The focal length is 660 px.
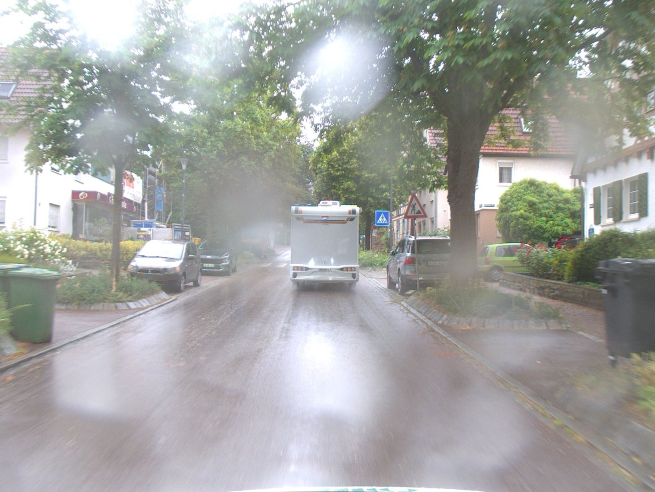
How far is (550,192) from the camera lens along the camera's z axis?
96.2 feet

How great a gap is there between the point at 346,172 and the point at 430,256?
90.2 feet

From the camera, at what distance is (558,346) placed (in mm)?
9873

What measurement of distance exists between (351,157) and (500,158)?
44.9ft

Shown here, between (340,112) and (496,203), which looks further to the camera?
(496,203)

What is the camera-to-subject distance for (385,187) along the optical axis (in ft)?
150

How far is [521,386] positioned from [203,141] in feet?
87.5

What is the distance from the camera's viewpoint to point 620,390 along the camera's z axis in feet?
19.3

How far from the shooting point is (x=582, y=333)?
1146 centimetres

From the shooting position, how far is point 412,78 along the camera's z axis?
1161cm

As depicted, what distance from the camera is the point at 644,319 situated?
24.4ft

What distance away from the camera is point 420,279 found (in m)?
19.4

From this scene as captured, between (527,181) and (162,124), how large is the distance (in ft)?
58.1

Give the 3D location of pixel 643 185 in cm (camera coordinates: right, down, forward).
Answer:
(998, -181, 2082)

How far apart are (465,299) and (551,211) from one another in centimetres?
1694

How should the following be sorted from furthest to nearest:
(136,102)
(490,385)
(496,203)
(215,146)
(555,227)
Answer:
(496,203) → (215,146) → (555,227) → (136,102) → (490,385)

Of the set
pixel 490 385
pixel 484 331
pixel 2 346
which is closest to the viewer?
pixel 490 385

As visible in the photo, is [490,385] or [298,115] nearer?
[490,385]

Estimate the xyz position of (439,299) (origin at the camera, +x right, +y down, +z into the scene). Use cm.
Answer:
(254, 115, 1494)

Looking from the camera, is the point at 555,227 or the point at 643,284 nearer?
the point at 643,284

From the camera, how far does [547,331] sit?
1161 centimetres

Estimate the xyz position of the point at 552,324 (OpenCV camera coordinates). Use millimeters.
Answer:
(4089, 1350, 12011)

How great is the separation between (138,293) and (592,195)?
17059 millimetres
